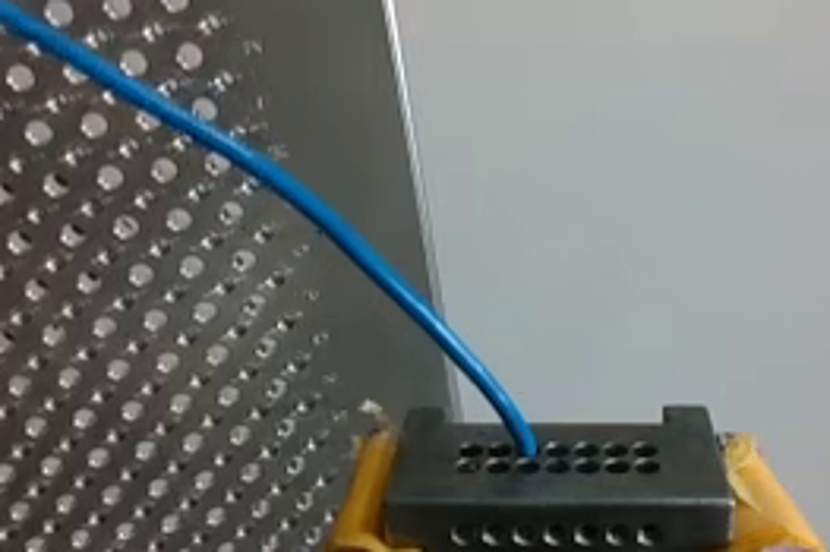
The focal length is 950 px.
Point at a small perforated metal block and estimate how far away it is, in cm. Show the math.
Location: (616, 499)
Opposite edges: (389, 485), (727, 485)
Size in the image = 727 - 389 = 338 px
Real size: about 4.0 cm
Depth = focal length * real size / size in the image = 950 * 4.0 / 338 = 11.2 cm
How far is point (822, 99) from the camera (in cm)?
105.2
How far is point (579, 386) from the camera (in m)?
1.135
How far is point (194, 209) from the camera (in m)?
0.371
